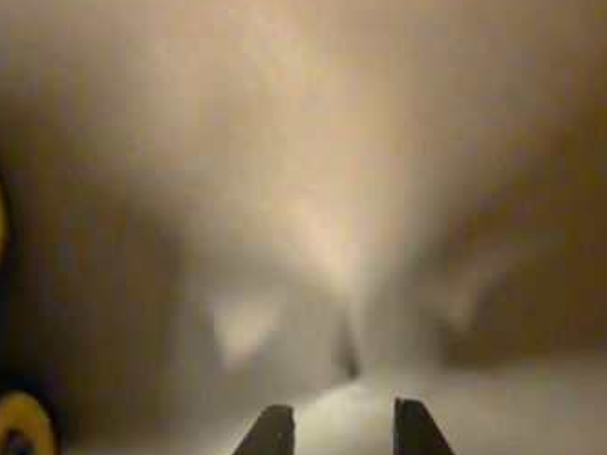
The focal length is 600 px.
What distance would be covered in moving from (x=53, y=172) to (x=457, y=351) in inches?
3.16

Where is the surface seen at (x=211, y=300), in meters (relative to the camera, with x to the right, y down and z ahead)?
(-0.017, 0.013, 0.109)

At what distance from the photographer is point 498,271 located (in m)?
0.105

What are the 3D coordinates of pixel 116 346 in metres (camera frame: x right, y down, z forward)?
(-0.034, 0.022, 0.111)

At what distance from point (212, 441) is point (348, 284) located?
3.9cm

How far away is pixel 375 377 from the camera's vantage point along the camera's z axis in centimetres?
10.6

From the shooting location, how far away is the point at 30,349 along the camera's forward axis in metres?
0.112

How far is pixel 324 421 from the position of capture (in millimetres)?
108

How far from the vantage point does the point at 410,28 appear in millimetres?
103

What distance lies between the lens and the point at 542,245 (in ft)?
0.342

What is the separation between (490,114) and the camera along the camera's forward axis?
0.338ft

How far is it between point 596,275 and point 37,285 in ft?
0.335

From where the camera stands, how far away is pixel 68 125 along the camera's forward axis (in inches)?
4.29

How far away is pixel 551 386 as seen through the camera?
10.5cm

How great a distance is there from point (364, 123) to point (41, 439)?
0.079 metres

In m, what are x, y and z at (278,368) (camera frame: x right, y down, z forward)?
(-0.004, 0.025, 0.108)

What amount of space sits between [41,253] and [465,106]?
0.267ft
